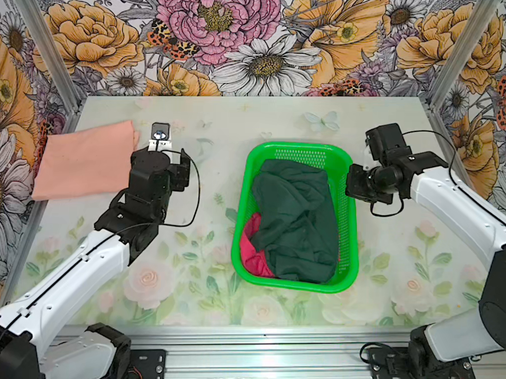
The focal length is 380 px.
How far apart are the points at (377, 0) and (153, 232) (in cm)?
82.6
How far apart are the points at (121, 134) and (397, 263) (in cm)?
80.9
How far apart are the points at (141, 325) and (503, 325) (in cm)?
66.5
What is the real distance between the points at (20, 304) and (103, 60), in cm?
84.6
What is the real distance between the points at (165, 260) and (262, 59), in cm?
63.5
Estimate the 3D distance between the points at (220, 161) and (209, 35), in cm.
36.3
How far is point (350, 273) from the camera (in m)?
0.776
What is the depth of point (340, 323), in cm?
81.5
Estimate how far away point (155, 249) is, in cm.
91.8
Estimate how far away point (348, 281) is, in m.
0.766
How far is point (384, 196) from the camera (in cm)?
80.3
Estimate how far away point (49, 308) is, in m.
0.453
